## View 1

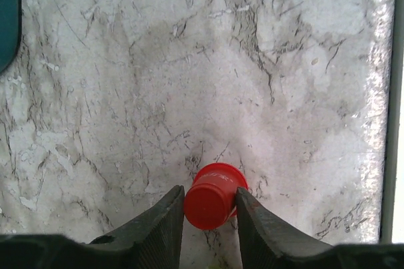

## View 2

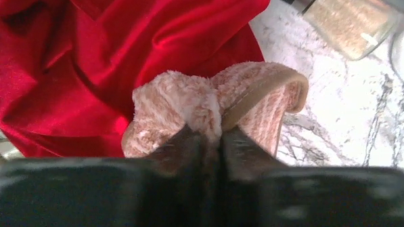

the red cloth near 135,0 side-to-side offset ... 6 cm left
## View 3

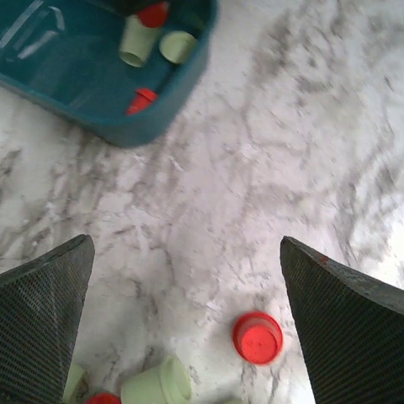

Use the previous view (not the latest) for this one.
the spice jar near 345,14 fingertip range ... 20 cm
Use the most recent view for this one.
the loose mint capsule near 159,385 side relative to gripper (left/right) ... left
